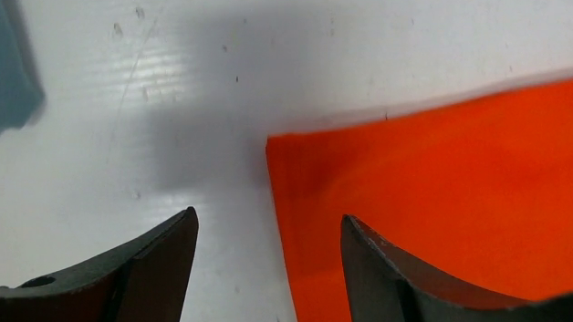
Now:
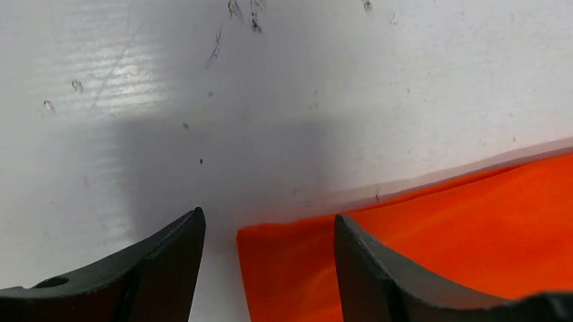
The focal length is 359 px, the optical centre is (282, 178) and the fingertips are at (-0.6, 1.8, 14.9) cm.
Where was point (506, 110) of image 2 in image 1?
[503, 41]
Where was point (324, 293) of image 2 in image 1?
[341, 201]
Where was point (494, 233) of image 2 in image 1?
[493, 156]
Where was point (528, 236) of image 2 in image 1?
[527, 161]
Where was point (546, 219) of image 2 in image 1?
[542, 145]
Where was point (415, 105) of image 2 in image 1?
[419, 34]
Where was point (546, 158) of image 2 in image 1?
[542, 87]
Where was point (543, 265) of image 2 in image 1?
[542, 191]
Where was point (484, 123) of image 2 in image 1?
[481, 53]
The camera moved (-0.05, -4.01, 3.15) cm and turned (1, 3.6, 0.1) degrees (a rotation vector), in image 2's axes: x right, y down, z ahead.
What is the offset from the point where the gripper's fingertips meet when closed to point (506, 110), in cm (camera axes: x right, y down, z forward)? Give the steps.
In image 1: (503, 41)
Lens distortion: small
Corrected for the turn = (503, 41) rotated by (-1, -3.6, -0.1) degrees = (472, 52)
Disparity in y = 52 - 110 = -58 px
Pixels from centre = 52 - 178 = -126 px
Depth = (focal length × move down - pixels from centre × move ahead) / disparity = (359 × (-4.01) - (-126) × 3.15) / (-58) = (-1439.59 - (-396.9)) / (-58) = -1042.69 / (-58) = 18.0 cm
Right of the camera ≈ 11.5 cm
Down from the camera ≈ -3.4 cm
Offset = (right, down, depth) - fingertips = (11.5, -3.4, 18.0) - (-0.6, 1.8, 14.9) = (12.1, -5.2, 3.1) cm
Between the fingers? no
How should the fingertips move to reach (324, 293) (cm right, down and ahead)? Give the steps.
In image 1: (341, 201)
Lens distortion: small
Corrected for the turn = (341, 201) rotated by (-1, -3.6, -0.1) degrees = (318, 207)
Disparity in y = 207 - 293 = -86 px
Pixels from centre = 207 - 178 = 29 px
Depth = (focal length × move down - pixels from centre × move ahead) / disparity = (359 × (-4.01) - 29 × 3.15) / (-86) = (-1439.59 - 91.35) / (-86) = -1530.94 / (-86) = 17.8 cm
Right of the camera = (x - centre x) × depth / focal length = (324 - 282) × 17.8 / 359 = 2.1 cm
Down from the camera = (y - centre y) × depth / focal length = (293 - 178) × 17.8 / 359 = 5.7 cm
Offset = (right, down, depth) - fingertips = (2.1, 5.7, 17.8) - (-0.6, 1.8, 14.9) = (2.7, 3.9, 2.9) cm
Between the fingers? no
